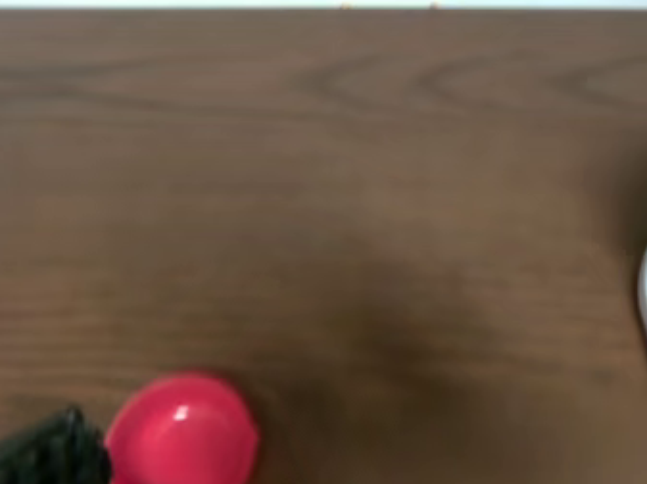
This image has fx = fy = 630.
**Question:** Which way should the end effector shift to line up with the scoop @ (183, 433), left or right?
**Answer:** left

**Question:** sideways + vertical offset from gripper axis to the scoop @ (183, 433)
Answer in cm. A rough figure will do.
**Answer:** left: 11 cm, down: 14 cm

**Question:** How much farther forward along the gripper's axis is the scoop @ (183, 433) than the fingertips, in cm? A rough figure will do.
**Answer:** approximately 15 cm

